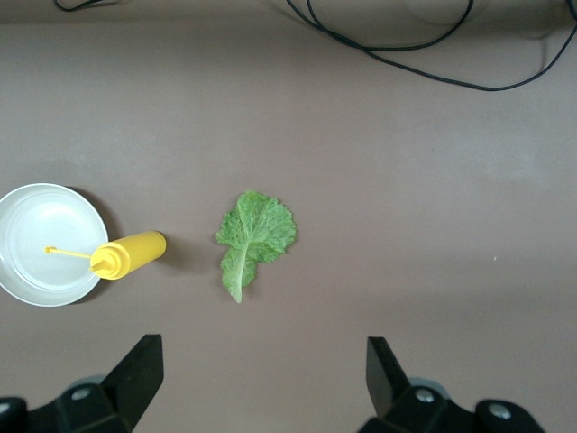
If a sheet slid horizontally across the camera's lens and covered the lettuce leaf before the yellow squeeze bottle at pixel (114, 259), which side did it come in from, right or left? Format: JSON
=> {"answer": "right"}
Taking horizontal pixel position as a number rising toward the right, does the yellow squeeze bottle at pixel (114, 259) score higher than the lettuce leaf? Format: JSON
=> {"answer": "no"}
